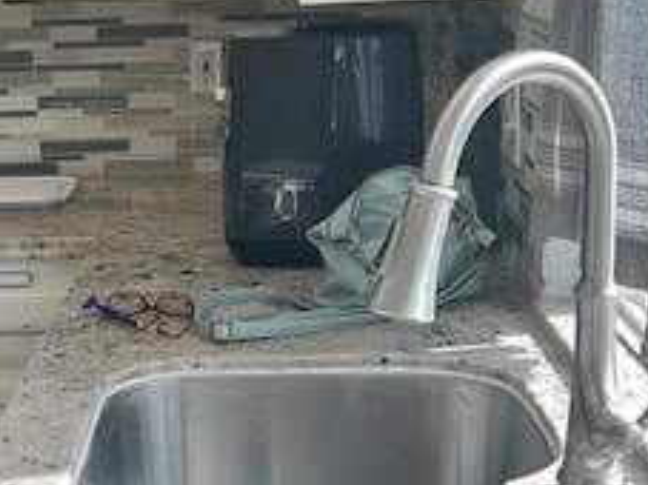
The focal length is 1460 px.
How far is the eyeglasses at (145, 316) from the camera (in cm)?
196.7
